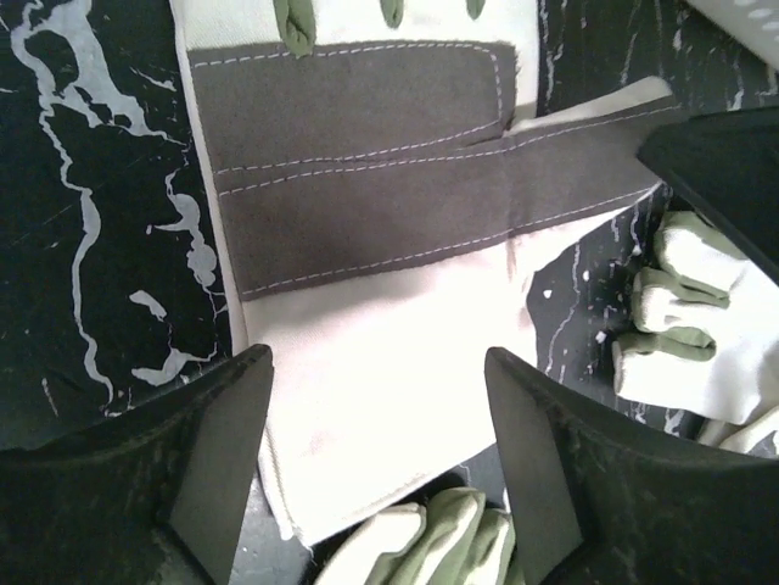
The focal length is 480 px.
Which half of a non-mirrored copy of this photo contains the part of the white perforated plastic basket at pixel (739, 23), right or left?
right
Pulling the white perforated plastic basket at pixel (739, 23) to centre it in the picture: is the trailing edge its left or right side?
right
